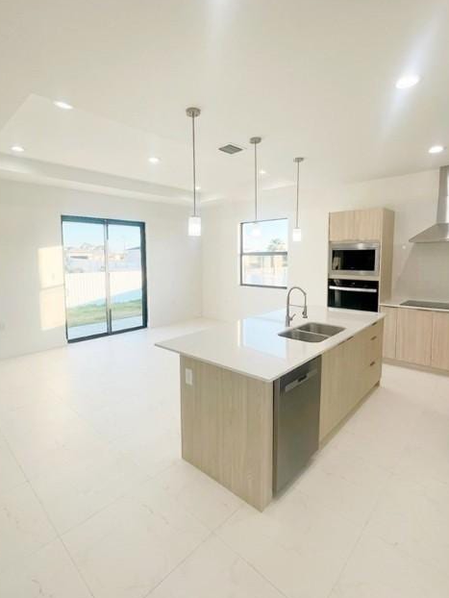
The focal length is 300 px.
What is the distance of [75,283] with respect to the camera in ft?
17.4

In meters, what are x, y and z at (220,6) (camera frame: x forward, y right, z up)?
(1.33, -0.02, 1.39)

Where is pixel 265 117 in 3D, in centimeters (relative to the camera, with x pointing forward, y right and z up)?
(254, 36, 159)

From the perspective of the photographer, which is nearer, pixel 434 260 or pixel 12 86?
pixel 12 86

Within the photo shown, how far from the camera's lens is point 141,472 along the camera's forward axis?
225cm

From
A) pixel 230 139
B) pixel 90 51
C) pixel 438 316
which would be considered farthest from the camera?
pixel 438 316

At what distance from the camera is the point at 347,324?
2.87 m

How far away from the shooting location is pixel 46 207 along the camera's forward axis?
468 cm

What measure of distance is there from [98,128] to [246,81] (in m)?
1.74

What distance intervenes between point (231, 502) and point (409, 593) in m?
0.95

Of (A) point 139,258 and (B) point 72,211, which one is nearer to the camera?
(B) point 72,211

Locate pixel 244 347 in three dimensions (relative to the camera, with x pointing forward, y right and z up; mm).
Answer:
(2215, 142, -343)

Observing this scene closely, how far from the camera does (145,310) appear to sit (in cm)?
641

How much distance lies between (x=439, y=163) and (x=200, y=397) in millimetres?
4201

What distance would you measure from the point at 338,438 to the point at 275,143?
116 inches

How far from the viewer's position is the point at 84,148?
11.4ft

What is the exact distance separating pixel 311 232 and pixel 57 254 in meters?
4.43

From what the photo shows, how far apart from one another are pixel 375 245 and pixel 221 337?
297cm

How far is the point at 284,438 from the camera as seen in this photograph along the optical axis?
6.44 feet

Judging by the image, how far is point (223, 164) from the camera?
403cm

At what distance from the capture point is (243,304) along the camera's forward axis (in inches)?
260

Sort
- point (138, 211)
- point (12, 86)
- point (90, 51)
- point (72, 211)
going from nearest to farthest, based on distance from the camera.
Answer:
point (90, 51) → point (12, 86) → point (72, 211) → point (138, 211)

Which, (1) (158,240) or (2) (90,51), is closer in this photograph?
(2) (90,51)
